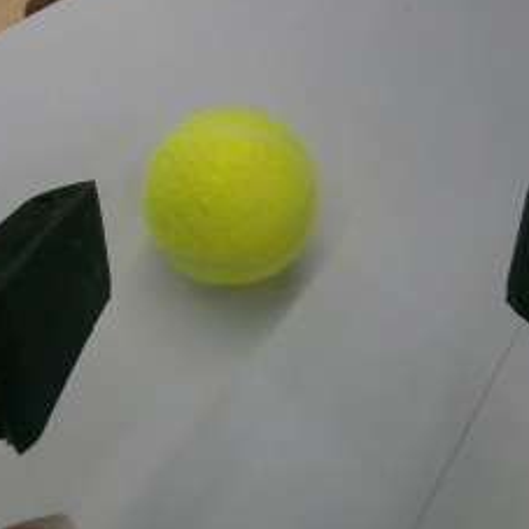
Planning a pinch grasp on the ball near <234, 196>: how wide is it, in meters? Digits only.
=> 0.063
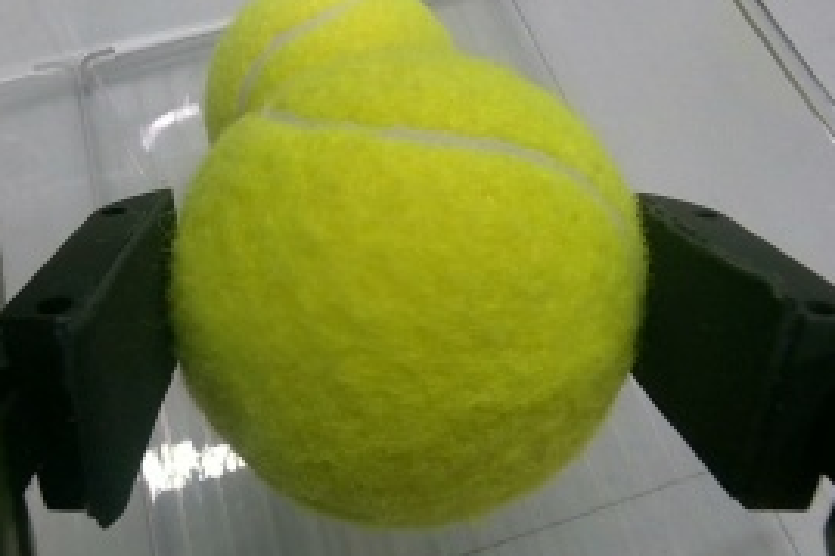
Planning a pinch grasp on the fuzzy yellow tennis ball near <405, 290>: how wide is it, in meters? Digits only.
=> 0.066
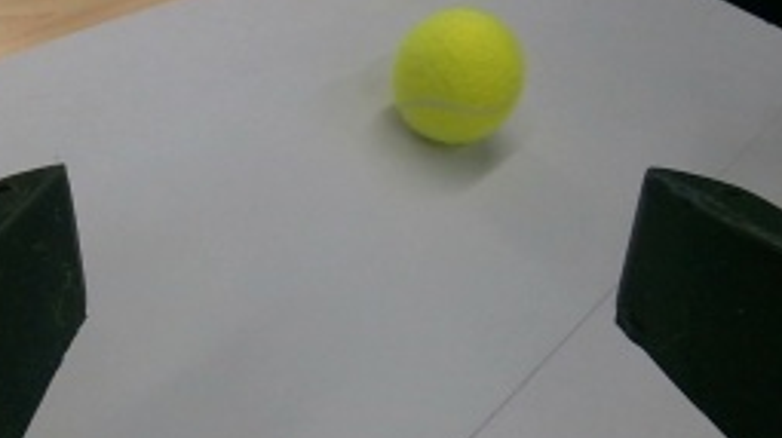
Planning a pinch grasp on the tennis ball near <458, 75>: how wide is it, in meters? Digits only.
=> 0.063
